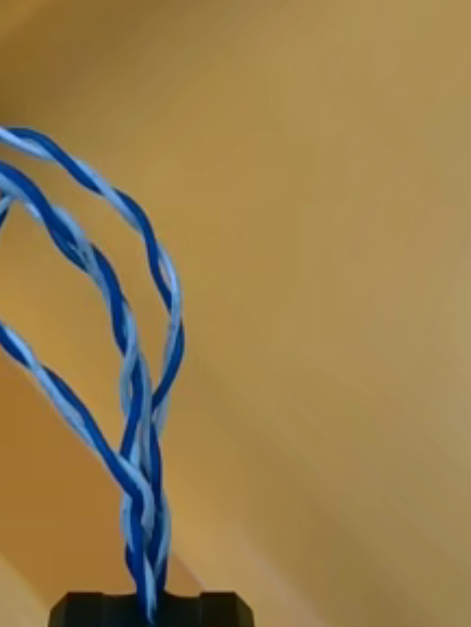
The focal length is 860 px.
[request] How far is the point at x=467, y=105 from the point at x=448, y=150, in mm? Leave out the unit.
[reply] 14
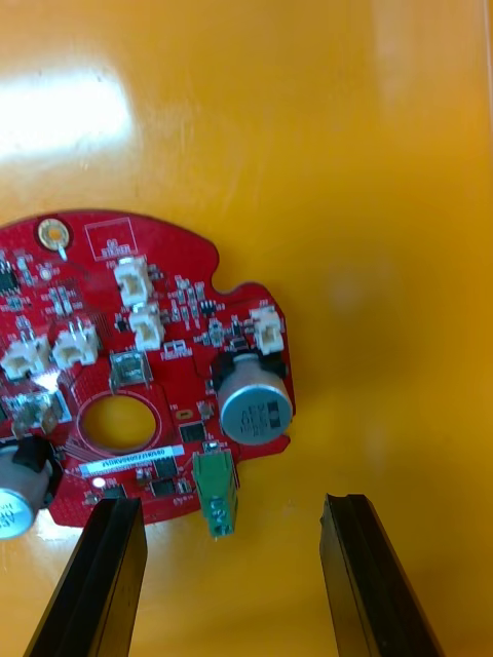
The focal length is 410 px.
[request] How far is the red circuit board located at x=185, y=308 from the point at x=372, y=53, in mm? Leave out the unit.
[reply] 74
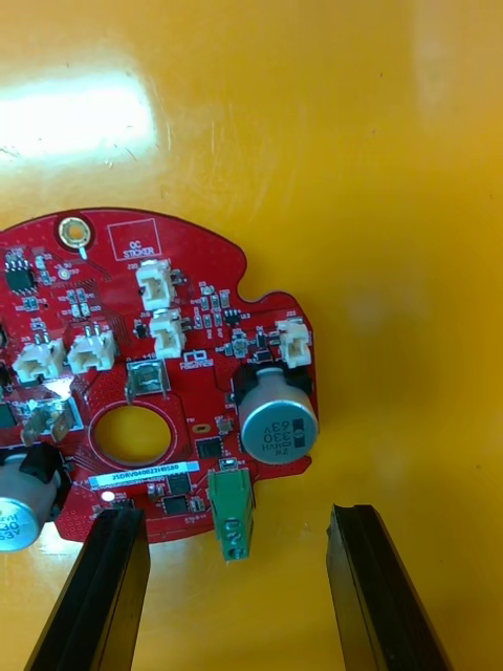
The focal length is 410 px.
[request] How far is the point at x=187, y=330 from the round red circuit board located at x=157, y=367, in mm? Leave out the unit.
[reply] 11
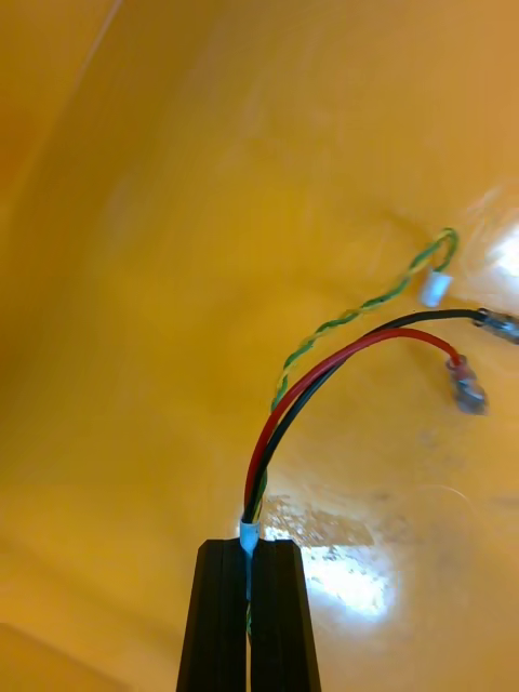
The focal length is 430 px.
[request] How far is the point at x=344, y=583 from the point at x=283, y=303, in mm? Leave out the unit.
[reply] 104
